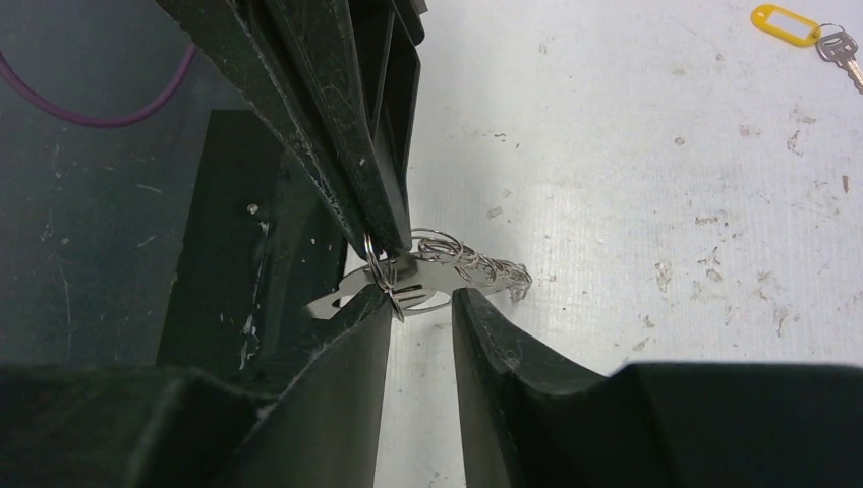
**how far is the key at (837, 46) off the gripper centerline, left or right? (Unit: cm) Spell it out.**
Thirty-one centimetres to the right.

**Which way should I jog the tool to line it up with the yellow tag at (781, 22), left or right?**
Right.

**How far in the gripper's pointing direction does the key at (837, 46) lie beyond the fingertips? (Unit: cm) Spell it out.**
Twenty-four centimetres.

